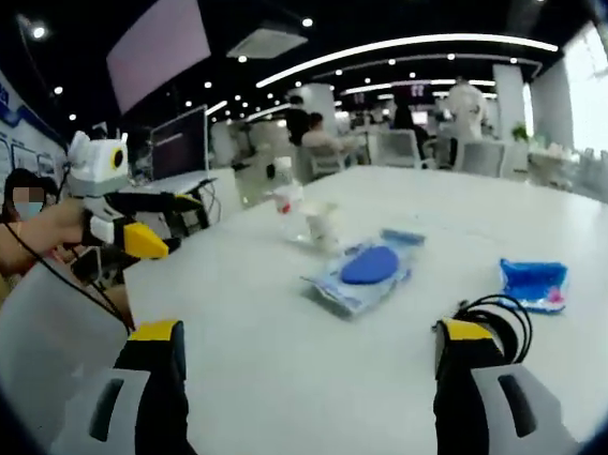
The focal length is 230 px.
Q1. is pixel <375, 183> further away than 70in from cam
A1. no

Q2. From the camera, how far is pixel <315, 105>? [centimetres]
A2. 520.9cm, roughly.

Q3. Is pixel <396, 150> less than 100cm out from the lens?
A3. no

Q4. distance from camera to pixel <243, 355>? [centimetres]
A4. Estimated at 22.9cm.

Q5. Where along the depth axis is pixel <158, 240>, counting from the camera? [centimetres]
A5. It's 16.5cm away.

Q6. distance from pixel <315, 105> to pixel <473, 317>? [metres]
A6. approx 5.960m

